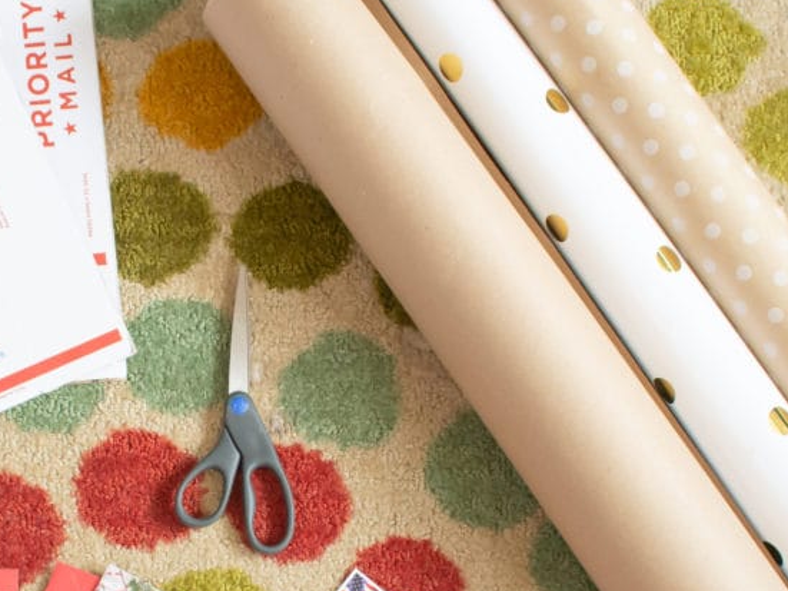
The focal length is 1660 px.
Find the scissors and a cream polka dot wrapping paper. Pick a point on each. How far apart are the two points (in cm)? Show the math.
Scissors: at (239, 451), depth ≈ 97.4 cm
Cream polka dot wrapping paper: at (710, 391), depth ≈ 90.9 cm
Offset in the image plane ≈ 25.9 cm
Depth offset = 97.4 - 90.9 = 6.5 cm
Straight-line distance = sqrt(offset in the image plane^2 + depth offset^2) = sqrt(25.9^2 + 6.5^2) = 26.7 cm
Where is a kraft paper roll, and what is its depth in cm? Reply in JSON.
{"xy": [634, 511], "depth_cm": 89.3}
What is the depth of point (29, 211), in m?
0.99
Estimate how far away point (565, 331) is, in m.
0.90
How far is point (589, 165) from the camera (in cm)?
92.3
